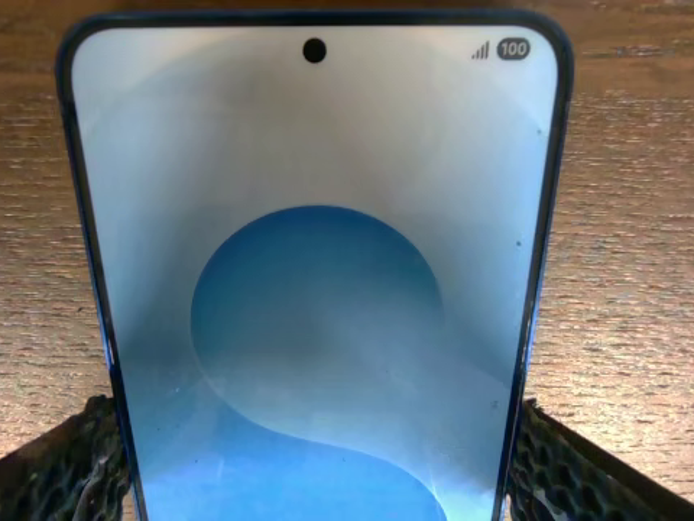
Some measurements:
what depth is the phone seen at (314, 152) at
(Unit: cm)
Maybe 6.8 cm.
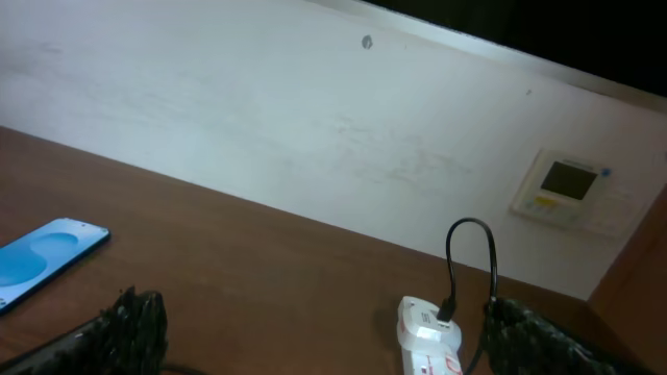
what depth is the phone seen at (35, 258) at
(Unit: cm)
Maybe 37.4 cm.
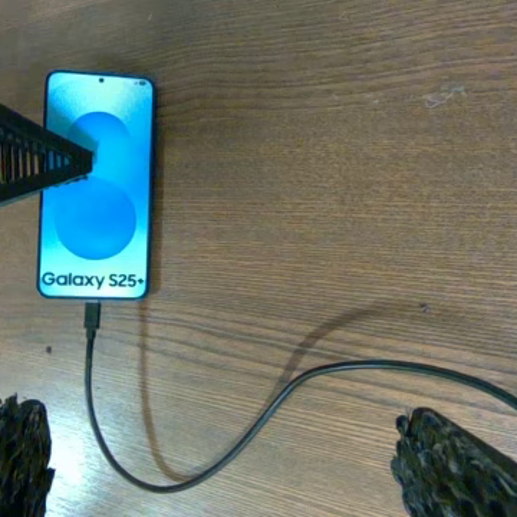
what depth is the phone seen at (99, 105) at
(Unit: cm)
Maybe 32.4 cm.
